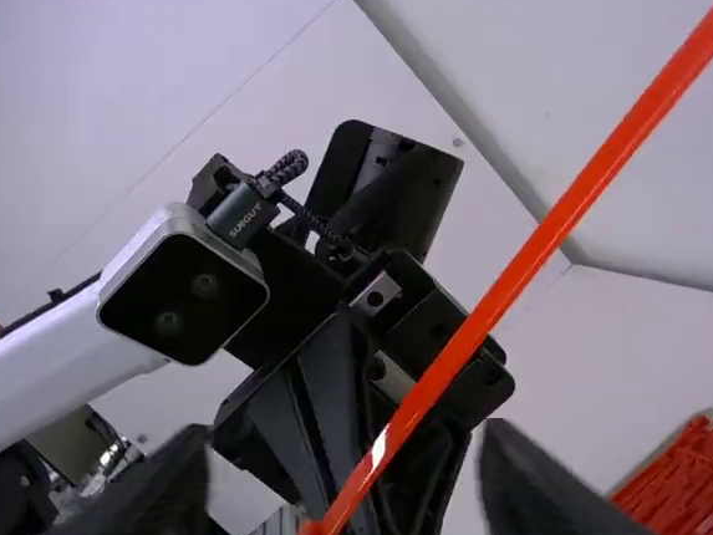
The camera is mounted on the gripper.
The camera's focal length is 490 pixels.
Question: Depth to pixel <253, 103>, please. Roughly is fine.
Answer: 78 centimetres

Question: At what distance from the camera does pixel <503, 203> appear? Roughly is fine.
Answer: 86 centimetres

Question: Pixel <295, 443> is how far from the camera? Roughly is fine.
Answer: 14 centimetres

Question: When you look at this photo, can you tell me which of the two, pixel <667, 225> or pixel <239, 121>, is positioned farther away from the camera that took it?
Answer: pixel <239, 121>

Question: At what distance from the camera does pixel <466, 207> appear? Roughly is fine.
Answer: 85 centimetres

